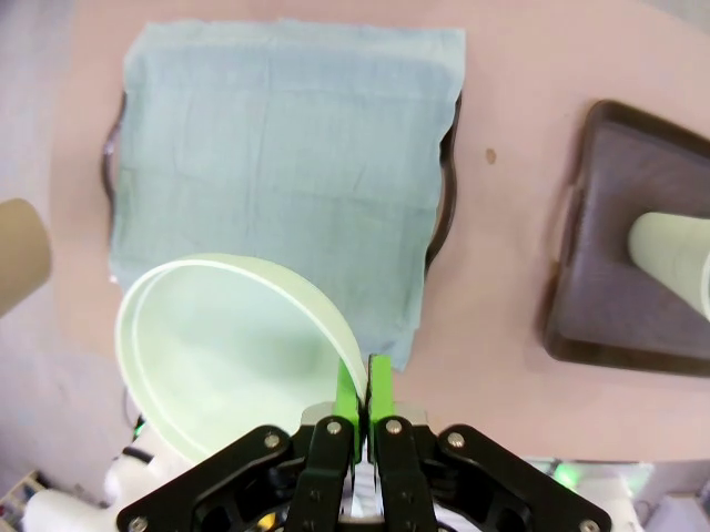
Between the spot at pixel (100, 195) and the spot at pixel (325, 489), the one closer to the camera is the spot at pixel (325, 489).
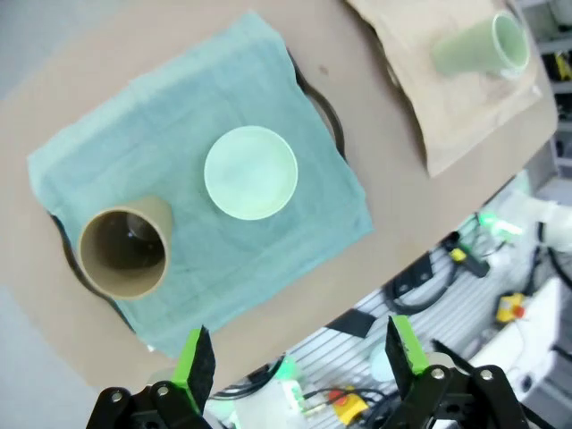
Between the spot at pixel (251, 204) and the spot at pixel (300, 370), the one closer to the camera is the spot at pixel (251, 204).
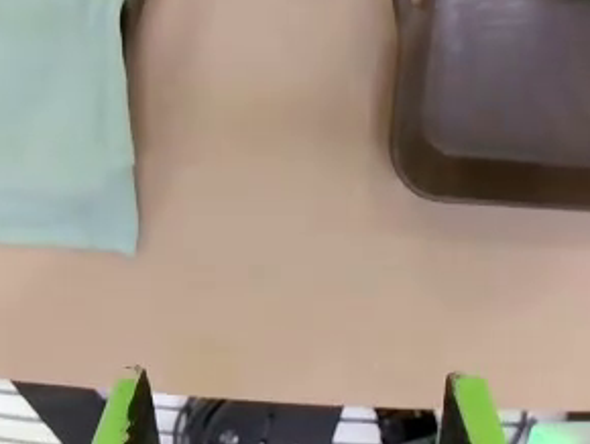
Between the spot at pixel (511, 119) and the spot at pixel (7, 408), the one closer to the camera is the spot at pixel (511, 119).
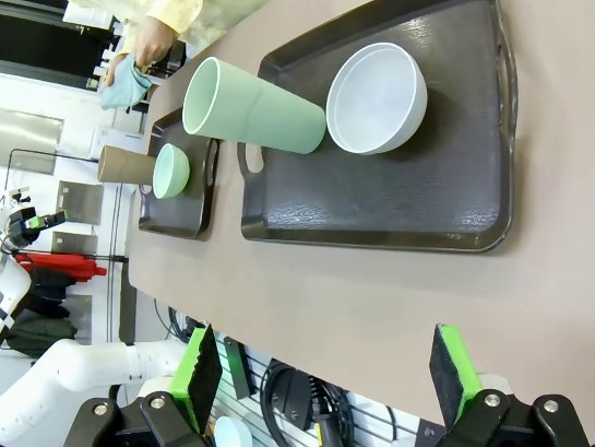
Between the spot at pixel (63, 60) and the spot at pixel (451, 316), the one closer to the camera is the spot at pixel (451, 316).
